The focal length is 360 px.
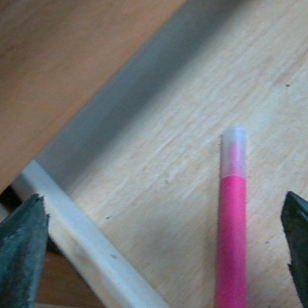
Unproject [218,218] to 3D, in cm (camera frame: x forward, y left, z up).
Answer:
(23.4, -4.0, -4.1)

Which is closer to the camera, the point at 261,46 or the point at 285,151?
the point at 285,151

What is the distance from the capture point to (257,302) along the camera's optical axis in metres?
0.205

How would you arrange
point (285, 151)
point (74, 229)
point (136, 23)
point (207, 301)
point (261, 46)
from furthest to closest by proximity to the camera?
point (261, 46)
point (285, 151)
point (207, 301)
point (74, 229)
point (136, 23)

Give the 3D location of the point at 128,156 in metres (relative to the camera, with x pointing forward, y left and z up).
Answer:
(0.263, 0.019, -0.002)

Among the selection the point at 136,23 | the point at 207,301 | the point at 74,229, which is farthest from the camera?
the point at 207,301

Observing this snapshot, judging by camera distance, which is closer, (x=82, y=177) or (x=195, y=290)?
(x=195, y=290)

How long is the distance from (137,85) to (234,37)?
8.6 centimetres

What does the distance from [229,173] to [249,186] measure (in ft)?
0.050

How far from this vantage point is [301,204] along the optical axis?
0.095m

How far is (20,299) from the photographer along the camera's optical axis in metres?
0.084

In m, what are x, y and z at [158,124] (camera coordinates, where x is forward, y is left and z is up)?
(0.271, -0.003, 0.023)

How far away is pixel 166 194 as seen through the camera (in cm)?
24.9

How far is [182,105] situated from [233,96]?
38mm

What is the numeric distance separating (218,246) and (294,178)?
0.209 ft

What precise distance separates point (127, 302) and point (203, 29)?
0.733 feet

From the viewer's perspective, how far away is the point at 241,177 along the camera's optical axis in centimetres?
23.5

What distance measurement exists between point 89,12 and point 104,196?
15.2cm

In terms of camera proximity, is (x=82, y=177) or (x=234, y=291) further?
(x=82, y=177)

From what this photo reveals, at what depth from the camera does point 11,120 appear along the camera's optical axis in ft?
0.427

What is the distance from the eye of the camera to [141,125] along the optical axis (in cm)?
27.3

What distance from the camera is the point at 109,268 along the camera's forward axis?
0.578 ft

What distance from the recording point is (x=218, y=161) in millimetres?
252
